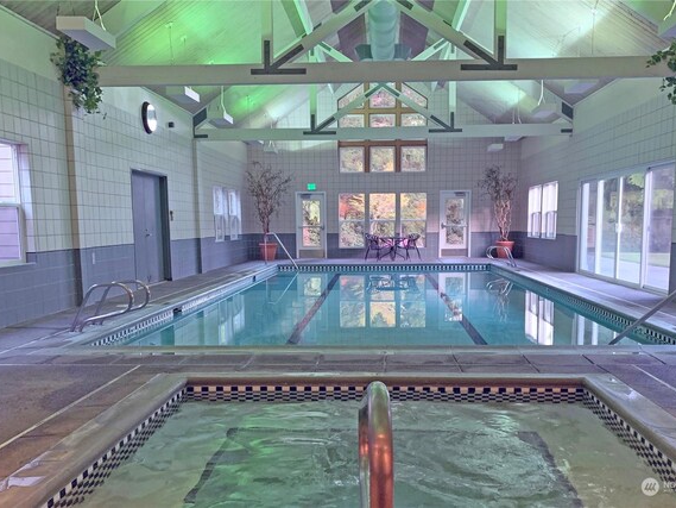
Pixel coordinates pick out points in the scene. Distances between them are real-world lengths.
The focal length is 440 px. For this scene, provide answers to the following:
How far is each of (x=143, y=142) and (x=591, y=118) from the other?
6.74 metres

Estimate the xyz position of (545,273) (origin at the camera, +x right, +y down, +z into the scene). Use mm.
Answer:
(3529, 323, 7427)

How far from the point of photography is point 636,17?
455 centimetres

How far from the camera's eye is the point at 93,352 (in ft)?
10.3

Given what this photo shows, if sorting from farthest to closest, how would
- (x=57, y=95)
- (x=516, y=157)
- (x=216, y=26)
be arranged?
1. (x=516, y=157)
2. (x=216, y=26)
3. (x=57, y=95)

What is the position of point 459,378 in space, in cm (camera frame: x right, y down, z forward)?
(69, 71, 250)

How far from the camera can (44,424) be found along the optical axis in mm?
2045

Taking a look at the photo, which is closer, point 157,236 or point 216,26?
point 216,26

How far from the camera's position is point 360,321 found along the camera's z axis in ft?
15.9

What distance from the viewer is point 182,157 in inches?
298

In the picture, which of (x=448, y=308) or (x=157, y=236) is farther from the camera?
(x=157, y=236)

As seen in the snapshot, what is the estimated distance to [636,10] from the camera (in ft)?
13.9

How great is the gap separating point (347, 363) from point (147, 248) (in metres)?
4.73

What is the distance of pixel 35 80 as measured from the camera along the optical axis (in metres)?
4.28

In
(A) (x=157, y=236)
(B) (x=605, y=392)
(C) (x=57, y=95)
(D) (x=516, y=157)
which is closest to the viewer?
(B) (x=605, y=392)

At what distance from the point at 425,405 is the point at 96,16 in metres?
4.75

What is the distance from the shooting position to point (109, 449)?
189 cm

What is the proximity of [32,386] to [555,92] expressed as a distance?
7971 millimetres

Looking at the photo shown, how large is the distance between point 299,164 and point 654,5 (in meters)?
7.84

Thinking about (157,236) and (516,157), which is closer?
(157,236)

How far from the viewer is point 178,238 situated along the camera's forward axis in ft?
24.1

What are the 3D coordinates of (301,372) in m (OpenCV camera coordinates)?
(-0.22, 0.70, 2.61)

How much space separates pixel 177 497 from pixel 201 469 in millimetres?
219
